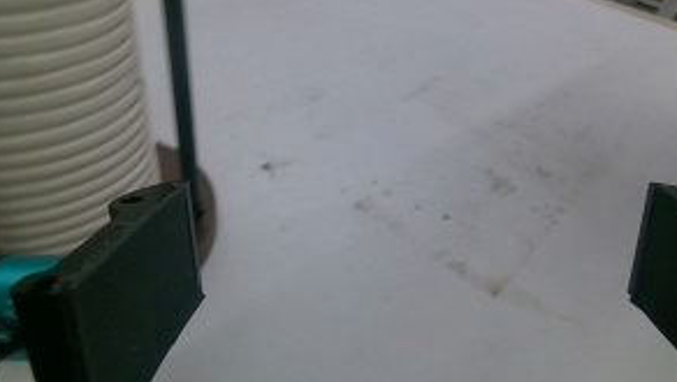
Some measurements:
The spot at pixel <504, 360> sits 17.0 centimetres from the camera.
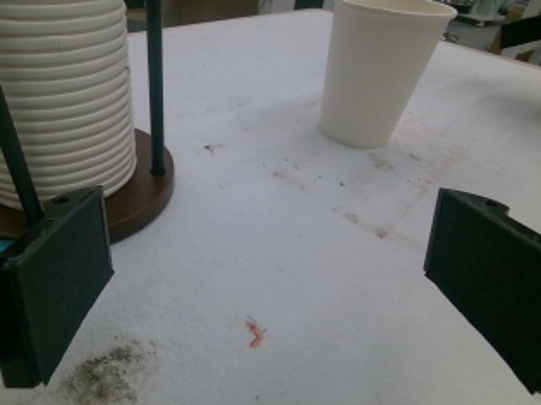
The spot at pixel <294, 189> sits 22.1 centimetres from the camera.
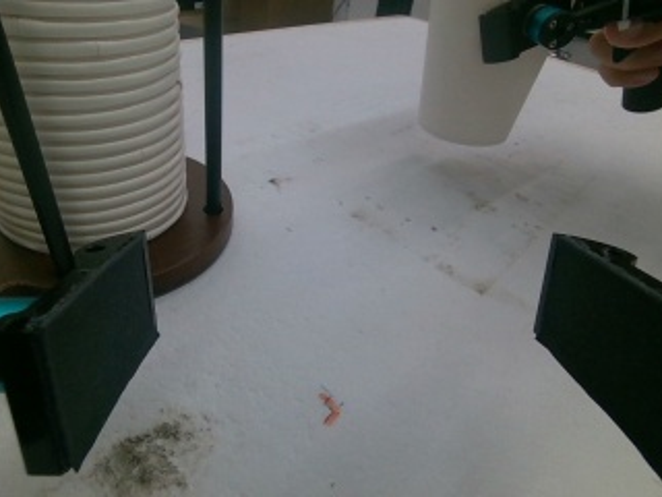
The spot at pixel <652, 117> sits 44.3 centimetres from the camera.
